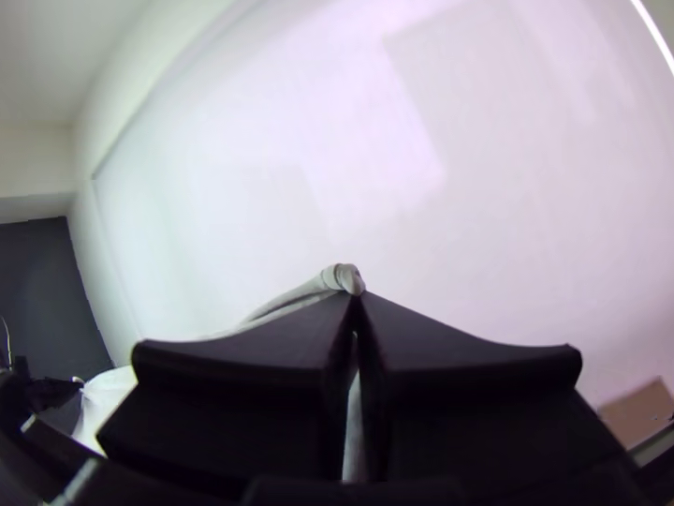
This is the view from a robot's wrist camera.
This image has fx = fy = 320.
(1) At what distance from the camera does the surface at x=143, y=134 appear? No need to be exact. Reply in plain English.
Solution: It's roughly 880 millimetres from the lens.
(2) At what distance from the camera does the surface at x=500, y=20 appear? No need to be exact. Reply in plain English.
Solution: It's roughly 421 millimetres from the lens.
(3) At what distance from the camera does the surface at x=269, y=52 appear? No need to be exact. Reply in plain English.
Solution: It's roughly 626 millimetres from the lens.
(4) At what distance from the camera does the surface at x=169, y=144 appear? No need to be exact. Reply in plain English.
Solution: It's roughly 825 millimetres from the lens.
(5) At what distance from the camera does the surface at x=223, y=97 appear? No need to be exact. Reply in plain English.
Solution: It's roughly 708 millimetres from the lens.
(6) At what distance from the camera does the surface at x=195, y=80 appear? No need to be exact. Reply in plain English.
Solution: It's roughly 737 millimetres from the lens.
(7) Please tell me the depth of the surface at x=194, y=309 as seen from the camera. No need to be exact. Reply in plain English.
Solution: 930 millimetres or so.
